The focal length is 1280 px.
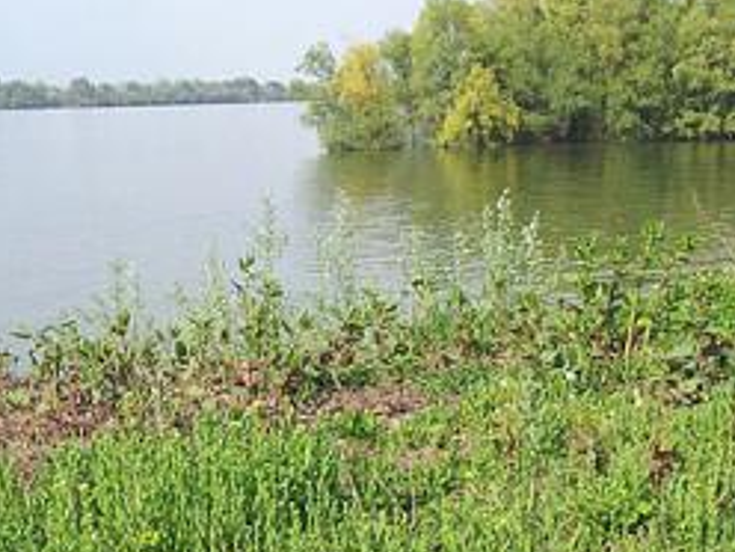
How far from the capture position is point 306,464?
5692 mm

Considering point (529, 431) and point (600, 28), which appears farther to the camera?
point (600, 28)

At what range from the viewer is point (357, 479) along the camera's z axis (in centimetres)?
590

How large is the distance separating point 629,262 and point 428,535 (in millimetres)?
4841

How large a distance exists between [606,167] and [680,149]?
12.3 metres

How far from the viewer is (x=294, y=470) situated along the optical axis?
563 cm

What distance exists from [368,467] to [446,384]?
2444 mm

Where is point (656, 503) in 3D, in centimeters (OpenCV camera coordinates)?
(119, 95, 550)

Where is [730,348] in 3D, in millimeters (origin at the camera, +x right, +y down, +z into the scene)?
(2269, 459, 8387)

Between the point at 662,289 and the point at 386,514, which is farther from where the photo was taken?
the point at 662,289

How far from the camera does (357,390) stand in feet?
27.8

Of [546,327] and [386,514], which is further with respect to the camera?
[546,327]

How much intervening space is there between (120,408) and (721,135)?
7323 cm

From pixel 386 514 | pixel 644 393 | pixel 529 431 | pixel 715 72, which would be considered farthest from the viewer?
pixel 715 72

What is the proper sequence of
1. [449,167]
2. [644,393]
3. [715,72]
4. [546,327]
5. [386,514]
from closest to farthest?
[386,514], [644,393], [546,327], [449,167], [715,72]

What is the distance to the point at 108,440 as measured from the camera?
6133mm

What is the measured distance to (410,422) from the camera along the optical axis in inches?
278

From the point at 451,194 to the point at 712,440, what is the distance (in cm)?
4052

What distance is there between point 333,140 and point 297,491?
68.4 meters

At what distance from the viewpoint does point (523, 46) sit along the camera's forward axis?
73226 millimetres

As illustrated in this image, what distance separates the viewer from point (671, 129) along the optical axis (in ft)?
249

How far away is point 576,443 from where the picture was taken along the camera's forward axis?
21.2 feet

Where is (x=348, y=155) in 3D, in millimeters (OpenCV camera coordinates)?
(-1111, -6595, 70753)
